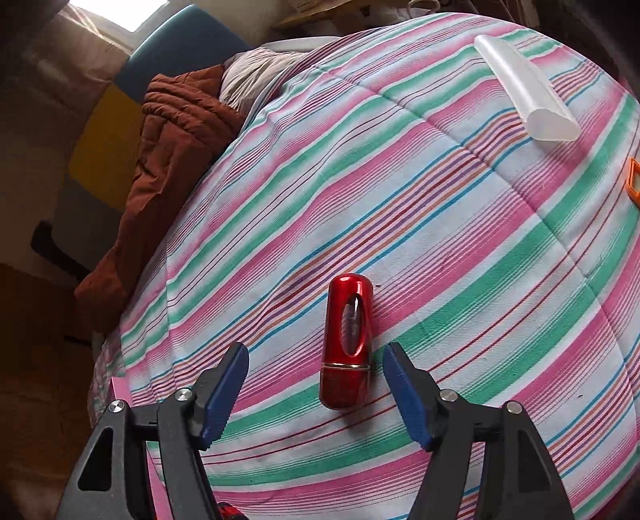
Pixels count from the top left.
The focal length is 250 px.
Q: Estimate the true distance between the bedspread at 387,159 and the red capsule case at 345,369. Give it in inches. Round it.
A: roughly 6 in
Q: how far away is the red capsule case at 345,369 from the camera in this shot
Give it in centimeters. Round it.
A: roughly 11 cm
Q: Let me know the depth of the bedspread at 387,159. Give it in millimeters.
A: roughly 161 mm
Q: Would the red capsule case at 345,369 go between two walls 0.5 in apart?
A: no
